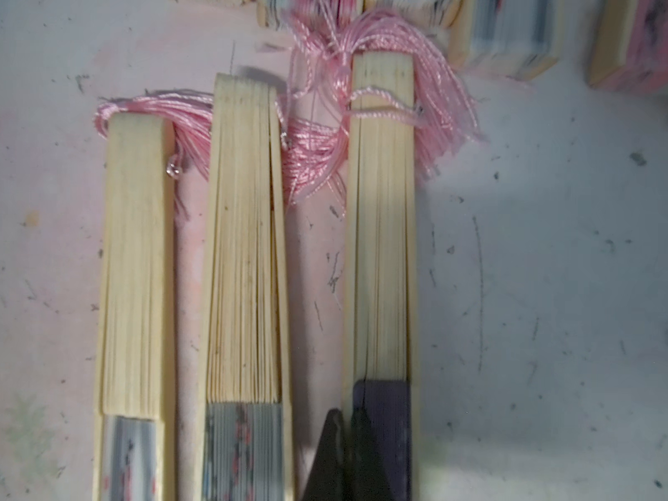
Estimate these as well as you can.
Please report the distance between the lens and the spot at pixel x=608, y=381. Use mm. 95 millimeters.
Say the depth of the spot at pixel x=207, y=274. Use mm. 101 millimeters.
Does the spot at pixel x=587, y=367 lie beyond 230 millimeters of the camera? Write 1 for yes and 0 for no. 0
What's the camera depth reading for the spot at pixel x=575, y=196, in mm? 97 millimeters.
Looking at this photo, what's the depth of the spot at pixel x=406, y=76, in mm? 96 millimeters.
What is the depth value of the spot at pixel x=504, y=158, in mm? 100 millimeters.
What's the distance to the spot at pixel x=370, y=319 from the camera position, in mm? 90 millimeters.
